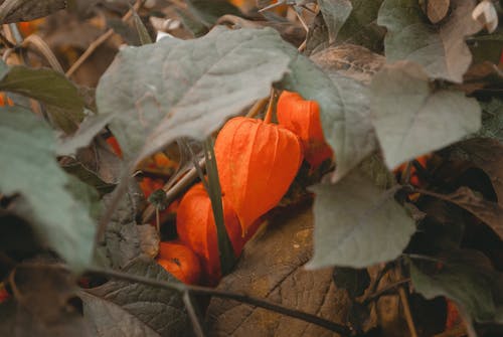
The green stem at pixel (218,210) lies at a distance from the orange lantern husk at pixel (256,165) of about 2.8 cm.
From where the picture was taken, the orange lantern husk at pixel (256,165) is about 38.3 cm away.
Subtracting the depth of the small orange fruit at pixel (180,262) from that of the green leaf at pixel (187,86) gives -7.8 cm.
